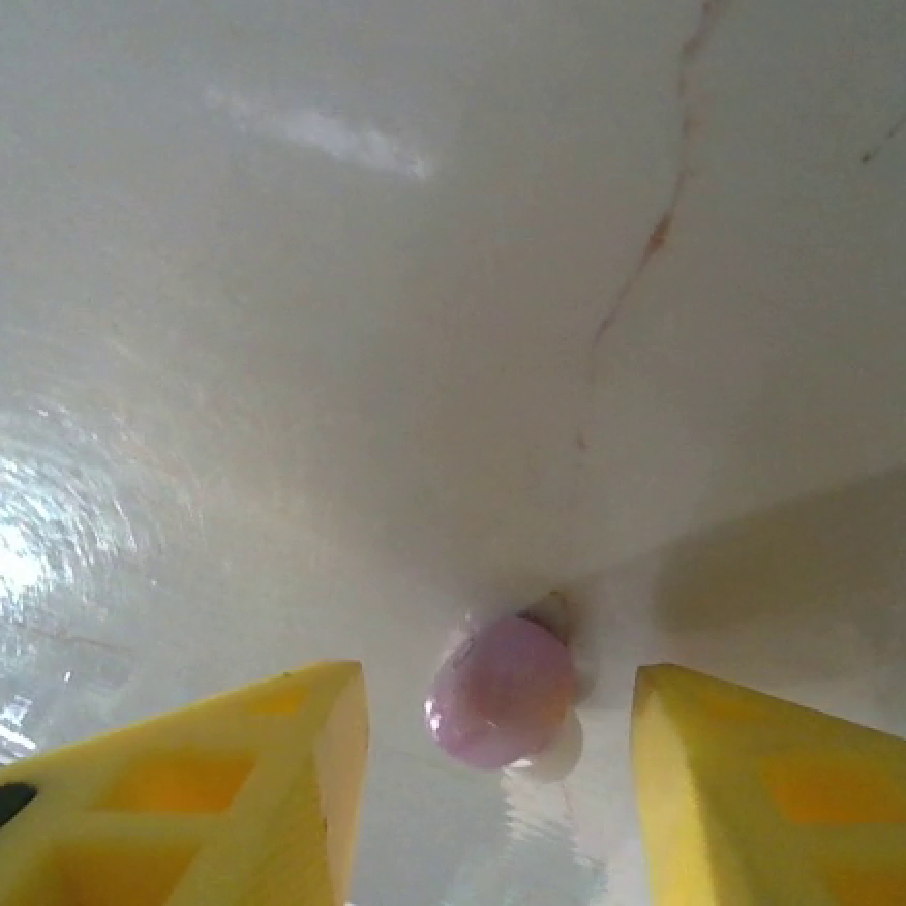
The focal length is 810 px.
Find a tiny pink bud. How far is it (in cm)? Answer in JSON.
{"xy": [499, 689], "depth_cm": 9.8}
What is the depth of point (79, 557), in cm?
12.6
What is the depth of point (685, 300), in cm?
6.5
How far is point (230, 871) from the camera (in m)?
0.053
